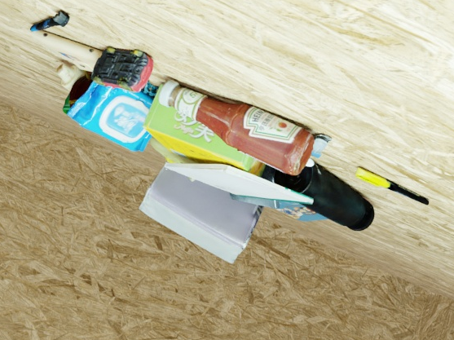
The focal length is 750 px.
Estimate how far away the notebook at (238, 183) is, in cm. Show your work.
Edge pixels: (165, 165), (312, 203)
Physical size ≈ 22.9 cm
Apparent size = √((312 - 165)² + (203 - 165)²) = 152 px
Depth = focal length × physical size / apparent size = 750 × 22.9 / 152 = 113.0 cm
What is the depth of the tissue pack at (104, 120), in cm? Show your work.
Edge pixels: (74, 102), (150, 138)
Physical size ≈ 12.6 cm
Apparent size = √((150 - 74)² + (138 - 102)²) = 84 px
Depth = focal length × physical size / apparent size = 750 × 12.6 / 84 = 112.5 cm
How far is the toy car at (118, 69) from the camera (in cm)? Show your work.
Edge pixels: (96, 61), (151, 74)
Physical size ≈ 6.9 cm
Apparent size = √((151 - 96)² + (74 - 61)²) = 57 px
Depth = focal length × physical size / apparent size = 750 × 6.9 / 57 = 90.8 cm
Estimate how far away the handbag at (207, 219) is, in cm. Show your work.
Edge pixels: (147, 190), (250, 237)
Physical size ≈ 20.5 cm
Apparent size = √((250 - 147)² + (237 - 190)²) = 113 px
Depth = focal length × physical size / apparent size = 750 × 20.5 / 113 = 136.1 cm
